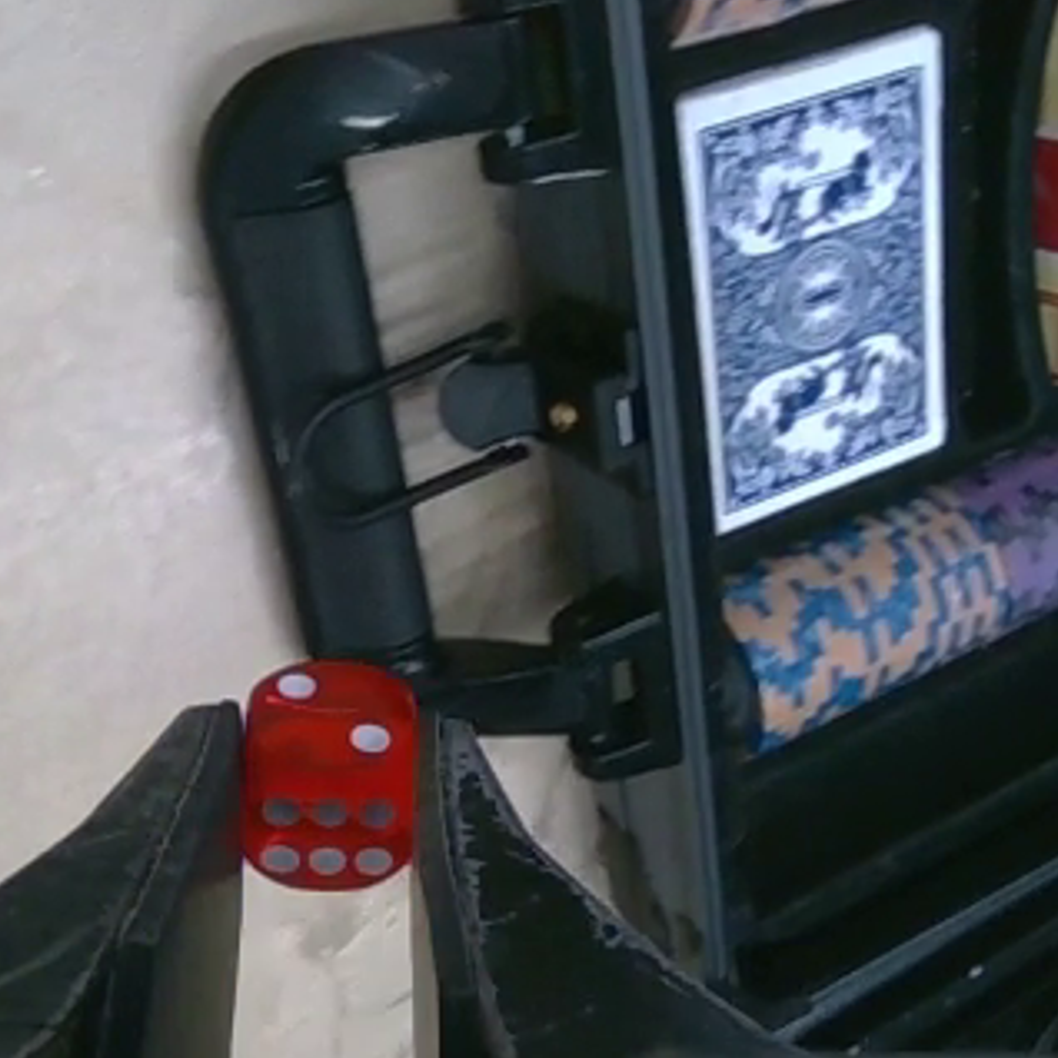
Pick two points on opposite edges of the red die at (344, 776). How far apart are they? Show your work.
Physical size ≈ 1.5 cm
Edge pixels: (244, 776), (414, 776)
Size in the image = 414 − 244 = 170 px
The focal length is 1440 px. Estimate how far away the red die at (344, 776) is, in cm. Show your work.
Depth = focal length × physical size ÷ size in the image = 1440 × 1.5 ÷ 170 = 12.7 cm
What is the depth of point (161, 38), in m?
0.242
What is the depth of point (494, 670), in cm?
28.4
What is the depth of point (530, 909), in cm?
9.1
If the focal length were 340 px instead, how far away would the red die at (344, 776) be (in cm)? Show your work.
Depth = focal length × physical size ÷ size in the image = 340 × 1.5 ÷ 170 = 3.0 cm
